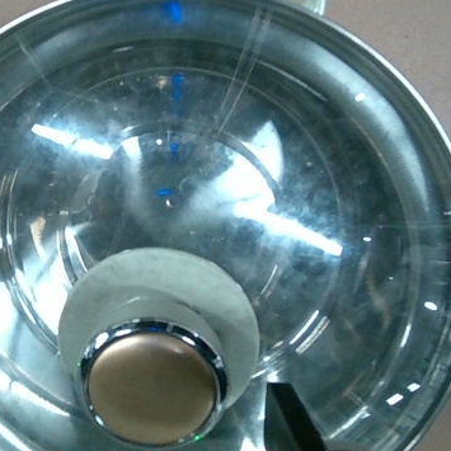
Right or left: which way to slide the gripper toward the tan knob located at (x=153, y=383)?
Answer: right
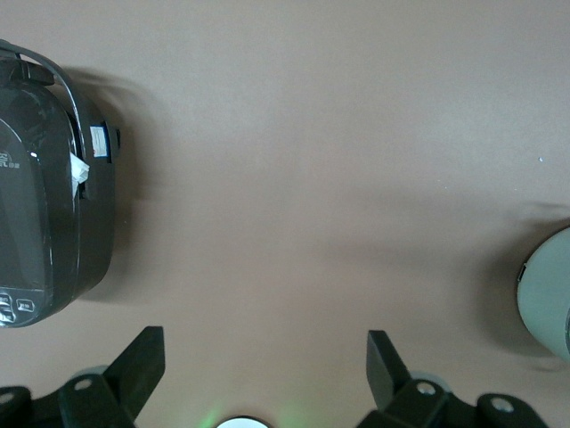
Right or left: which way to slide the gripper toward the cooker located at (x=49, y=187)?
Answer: left
